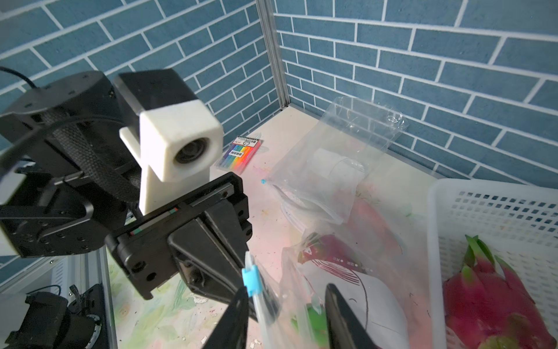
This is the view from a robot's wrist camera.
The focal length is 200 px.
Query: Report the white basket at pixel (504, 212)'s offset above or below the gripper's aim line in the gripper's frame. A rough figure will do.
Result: 10cm down.
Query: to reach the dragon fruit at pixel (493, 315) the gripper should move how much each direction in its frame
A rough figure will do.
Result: 24cm right, then 14cm down, then 8cm forward.
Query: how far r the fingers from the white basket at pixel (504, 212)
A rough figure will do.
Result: Around 42cm.
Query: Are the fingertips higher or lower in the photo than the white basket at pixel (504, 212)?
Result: Lower.
